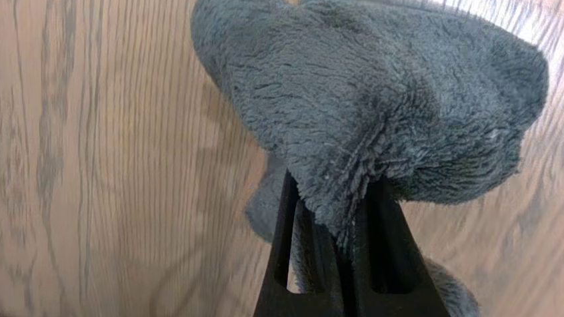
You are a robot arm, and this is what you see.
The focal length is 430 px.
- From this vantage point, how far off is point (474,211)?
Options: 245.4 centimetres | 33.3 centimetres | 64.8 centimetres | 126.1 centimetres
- 33.3 centimetres
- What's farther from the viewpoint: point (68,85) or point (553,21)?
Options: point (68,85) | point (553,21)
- point (68,85)
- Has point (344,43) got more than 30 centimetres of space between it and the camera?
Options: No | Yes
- No
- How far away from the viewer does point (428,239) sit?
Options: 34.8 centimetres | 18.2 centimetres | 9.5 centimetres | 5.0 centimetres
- 34.8 centimetres
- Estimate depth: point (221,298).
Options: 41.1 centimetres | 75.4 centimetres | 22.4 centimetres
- 41.1 centimetres
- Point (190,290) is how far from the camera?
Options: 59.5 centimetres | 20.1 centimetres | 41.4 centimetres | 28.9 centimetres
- 41.4 centimetres
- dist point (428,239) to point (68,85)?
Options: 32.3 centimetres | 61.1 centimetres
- 32.3 centimetres
